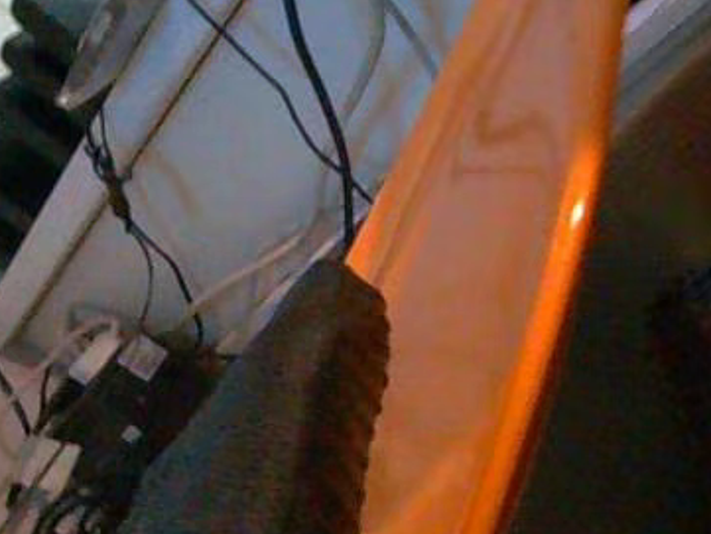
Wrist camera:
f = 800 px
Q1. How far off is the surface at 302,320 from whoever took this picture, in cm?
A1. Around 8.7 centimeters.

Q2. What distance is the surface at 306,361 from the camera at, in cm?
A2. I'd estimate 7.9 centimeters.

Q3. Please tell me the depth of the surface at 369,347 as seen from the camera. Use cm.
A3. The depth is 9.0 centimeters.

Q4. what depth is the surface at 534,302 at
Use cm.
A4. The surface at 534,302 sits about 7.4 centimeters away.

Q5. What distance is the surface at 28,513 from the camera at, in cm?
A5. I'd say 73.7 centimeters.

